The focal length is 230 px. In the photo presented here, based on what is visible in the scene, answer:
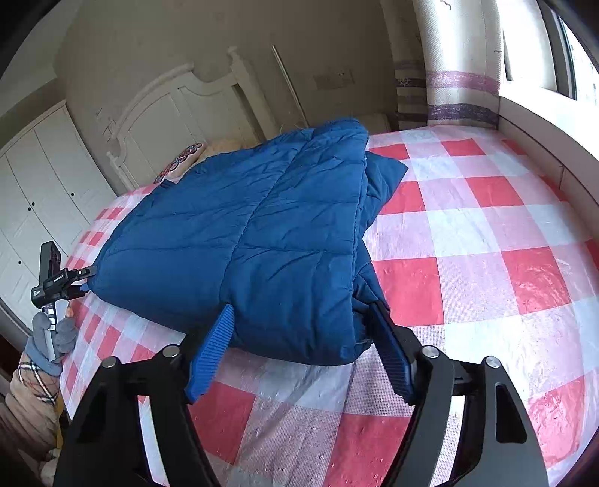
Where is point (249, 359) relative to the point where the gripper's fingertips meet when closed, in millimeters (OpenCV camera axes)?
(-37, 41, 15)

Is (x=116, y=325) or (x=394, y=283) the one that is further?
(x=116, y=325)

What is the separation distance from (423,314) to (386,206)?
0.12m

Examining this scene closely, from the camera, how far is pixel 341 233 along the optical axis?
0.13 meters

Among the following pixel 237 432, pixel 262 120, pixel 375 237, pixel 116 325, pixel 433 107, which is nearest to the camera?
pixel 237 432

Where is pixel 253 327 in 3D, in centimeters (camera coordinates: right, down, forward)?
(-2.5, 4.2, 11.5)

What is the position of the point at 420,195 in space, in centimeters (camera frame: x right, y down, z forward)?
(11.6, -5.0, 20.0)

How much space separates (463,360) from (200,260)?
0.568 feet

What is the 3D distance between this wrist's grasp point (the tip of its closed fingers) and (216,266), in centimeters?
5.8

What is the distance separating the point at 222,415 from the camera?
0.12 meters

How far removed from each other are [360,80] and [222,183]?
944 mm

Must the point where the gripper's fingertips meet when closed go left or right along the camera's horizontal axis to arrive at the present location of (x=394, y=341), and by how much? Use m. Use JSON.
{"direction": "right", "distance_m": 0.035}

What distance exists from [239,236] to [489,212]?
0.684 ft

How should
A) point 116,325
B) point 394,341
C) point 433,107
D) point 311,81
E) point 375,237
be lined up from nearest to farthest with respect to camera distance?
point 394,341 → point 375,237 → point 116,325 → point 433,107 → point 311,81

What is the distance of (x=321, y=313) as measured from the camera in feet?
0.34

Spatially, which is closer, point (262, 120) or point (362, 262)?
point (362, 262)

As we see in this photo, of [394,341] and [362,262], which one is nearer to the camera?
[394,341]

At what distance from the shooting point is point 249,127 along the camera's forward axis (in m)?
1.05

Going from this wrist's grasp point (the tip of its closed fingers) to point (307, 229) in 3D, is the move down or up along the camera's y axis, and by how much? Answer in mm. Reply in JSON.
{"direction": "up", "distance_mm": 47}

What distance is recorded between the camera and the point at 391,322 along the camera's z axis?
91 mm

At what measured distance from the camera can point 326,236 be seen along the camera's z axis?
0.427 feet

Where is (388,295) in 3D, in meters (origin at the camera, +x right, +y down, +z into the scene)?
(0.058, 0.032, 0.143)

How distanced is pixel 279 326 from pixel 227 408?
8.0 cm

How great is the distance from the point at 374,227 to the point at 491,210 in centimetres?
11.6

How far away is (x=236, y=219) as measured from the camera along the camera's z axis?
0.16m

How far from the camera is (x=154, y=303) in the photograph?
5.87 inches

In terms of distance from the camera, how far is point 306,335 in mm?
104
